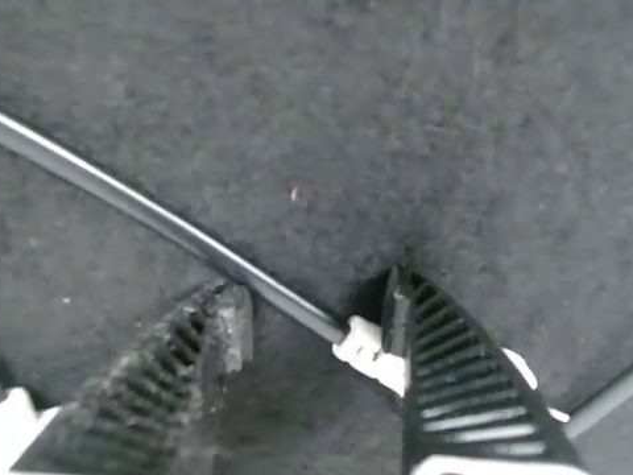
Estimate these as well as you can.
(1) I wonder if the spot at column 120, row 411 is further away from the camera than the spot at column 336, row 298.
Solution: no
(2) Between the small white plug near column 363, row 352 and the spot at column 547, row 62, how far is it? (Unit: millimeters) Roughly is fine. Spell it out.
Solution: sixty-three millimetres
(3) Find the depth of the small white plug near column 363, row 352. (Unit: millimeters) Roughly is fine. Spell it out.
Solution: one hundred twenty millimetres
